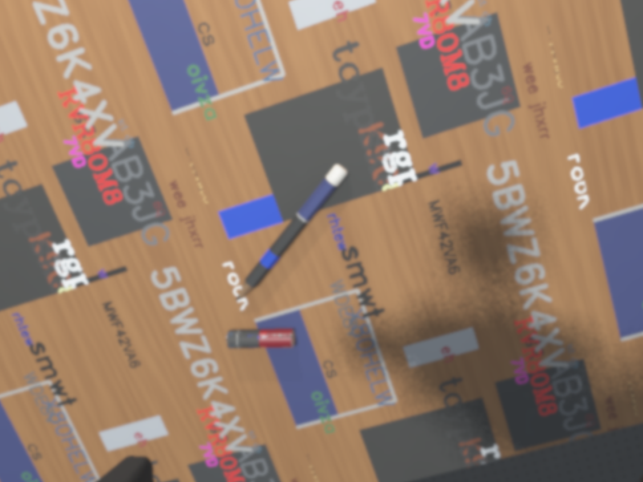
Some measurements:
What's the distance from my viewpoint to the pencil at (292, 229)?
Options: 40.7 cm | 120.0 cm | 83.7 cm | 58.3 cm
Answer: 40.7 cm
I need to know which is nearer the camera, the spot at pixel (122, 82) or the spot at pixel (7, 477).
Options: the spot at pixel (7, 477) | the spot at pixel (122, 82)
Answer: the spot at pixel (122, 82)
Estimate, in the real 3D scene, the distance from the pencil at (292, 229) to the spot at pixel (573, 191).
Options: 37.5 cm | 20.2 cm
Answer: 20.2 cm
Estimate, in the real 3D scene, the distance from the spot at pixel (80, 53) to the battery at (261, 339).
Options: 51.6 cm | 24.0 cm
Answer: 24.0 cm
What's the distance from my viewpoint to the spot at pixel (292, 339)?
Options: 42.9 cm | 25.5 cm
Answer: 42.9 cm
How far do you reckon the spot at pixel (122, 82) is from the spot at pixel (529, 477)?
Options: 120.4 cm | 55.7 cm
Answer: 120.4 cm
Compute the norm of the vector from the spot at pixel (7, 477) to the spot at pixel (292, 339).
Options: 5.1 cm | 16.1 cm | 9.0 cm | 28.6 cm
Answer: 28.6 cm
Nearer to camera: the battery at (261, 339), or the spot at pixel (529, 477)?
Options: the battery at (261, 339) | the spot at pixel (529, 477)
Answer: the battery at (261, 339)
